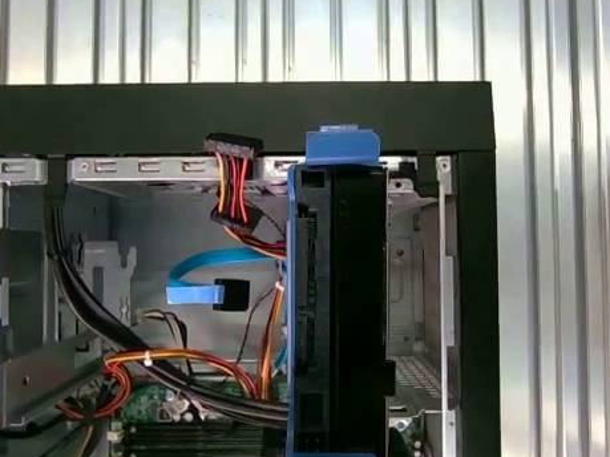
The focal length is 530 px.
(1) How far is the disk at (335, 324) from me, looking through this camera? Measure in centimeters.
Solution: 12.3 centimeters
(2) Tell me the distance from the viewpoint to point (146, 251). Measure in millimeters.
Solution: 434 millimeters
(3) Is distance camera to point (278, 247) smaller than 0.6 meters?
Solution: yep
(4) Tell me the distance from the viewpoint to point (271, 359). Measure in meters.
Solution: 0.358 meters
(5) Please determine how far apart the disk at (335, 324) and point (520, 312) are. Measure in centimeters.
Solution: 35.8 centimeters
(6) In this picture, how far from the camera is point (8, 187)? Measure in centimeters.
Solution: 27.4 centimeters
